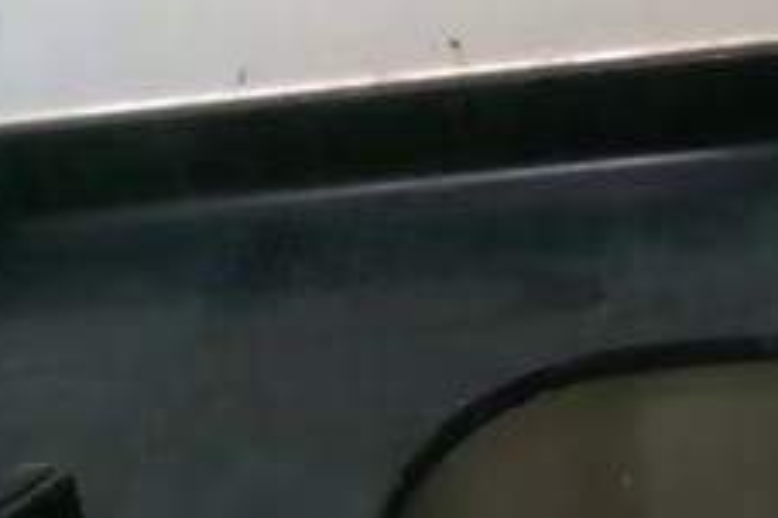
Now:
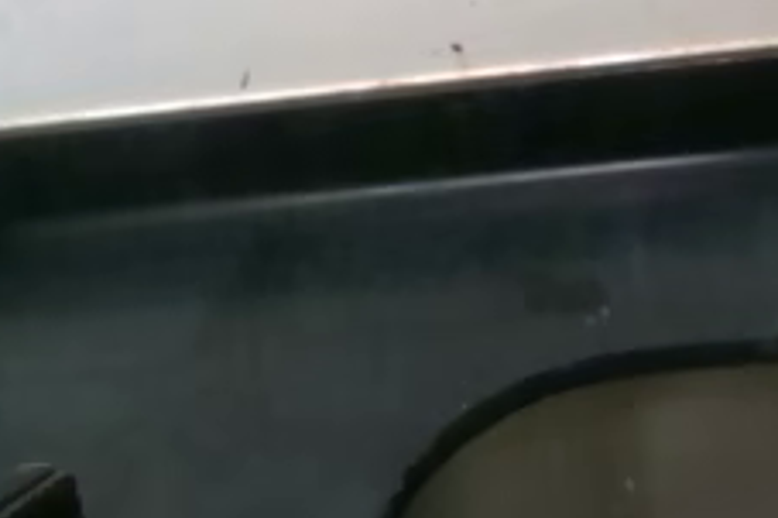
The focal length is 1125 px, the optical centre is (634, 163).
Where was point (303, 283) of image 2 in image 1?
[301, 279]
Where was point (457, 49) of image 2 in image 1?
[455, 46]
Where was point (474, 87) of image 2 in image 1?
[472, 83]
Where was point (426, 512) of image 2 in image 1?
[424, 510]
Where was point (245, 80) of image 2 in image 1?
[242, 77]
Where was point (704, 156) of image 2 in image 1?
[703, 152]
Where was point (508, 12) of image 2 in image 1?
[507, 8]
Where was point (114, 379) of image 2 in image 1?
[111, 376]
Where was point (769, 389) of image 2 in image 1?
[768, 386]
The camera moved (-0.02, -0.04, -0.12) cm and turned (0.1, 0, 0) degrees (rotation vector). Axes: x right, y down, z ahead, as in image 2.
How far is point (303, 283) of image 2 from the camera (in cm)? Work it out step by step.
In image 1: (301, 279)
Lens distortion: small
Corrected for the turn = (301, 279) rotated by (-0.1, 0, 0) degrees = (301, 281)
Disparity in x = 301 - 303 = -2 px, too small to triangulate
Estimated depth ≈ 43.6 cm
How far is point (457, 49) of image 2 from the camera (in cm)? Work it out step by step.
In image 1: (455, 46)
Lens distortion: small
Corrected for the turn = (455, 46) rotated by (-0.1, 0, 0) degrees = (455, 48)
Disparity in x = 455 - 457 = -2 px, too small to triangulate
Estimated depth ≈ 48.4 cm
